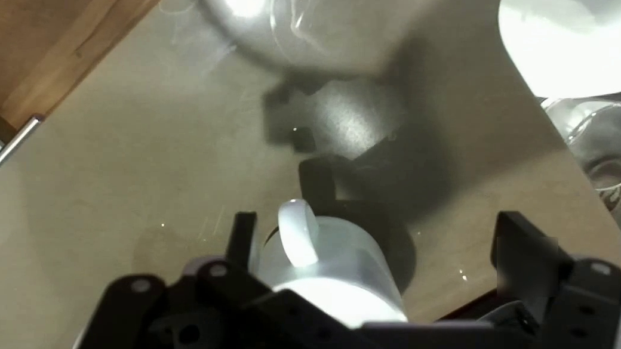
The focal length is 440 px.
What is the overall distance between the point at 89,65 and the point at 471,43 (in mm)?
1173

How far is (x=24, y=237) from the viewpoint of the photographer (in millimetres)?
275

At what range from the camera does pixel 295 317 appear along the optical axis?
0.09m

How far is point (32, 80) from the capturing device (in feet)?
3.88

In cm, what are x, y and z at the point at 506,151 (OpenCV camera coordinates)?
(10.7, -1.3, 24.3)

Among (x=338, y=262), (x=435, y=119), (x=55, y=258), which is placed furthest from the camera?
(x=55, y=258)

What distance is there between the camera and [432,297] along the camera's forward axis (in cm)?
28.8

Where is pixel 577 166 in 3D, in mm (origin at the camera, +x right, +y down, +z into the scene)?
(147, -4, 247)

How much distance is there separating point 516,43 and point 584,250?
161 millimetres

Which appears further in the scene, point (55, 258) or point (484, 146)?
point (55, 258)

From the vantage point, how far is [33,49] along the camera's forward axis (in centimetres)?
114.4

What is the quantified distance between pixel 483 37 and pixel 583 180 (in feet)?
0.34

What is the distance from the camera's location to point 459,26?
215mm

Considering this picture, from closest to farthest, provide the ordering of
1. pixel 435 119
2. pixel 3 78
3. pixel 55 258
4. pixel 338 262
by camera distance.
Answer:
pixel 338 262
pixel 435 119
pixel 55 258
pixel 3 78

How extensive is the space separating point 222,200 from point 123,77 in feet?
0.28

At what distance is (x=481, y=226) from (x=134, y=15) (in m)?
1.08

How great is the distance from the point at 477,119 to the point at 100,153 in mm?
209

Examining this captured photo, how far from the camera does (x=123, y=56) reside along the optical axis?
8.82 inches

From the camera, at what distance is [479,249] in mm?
271

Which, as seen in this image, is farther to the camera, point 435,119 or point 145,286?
point 435,119

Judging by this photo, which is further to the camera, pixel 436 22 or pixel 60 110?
pixel 60 110

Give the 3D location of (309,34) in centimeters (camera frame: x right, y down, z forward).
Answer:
(-0.1, -6.9, 21.8)

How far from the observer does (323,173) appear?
25.1 centimetres
